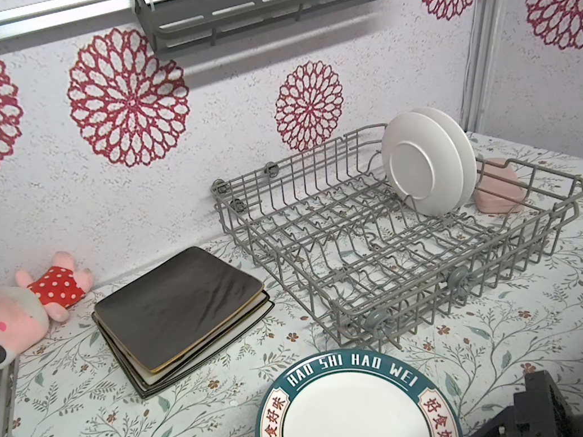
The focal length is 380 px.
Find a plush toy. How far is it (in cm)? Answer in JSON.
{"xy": [18, 312], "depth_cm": 60.4}
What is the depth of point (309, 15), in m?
0.62
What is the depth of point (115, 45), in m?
0.61
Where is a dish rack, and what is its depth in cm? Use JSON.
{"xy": [377, 265], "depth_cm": 61.8}
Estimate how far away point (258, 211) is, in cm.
83.1
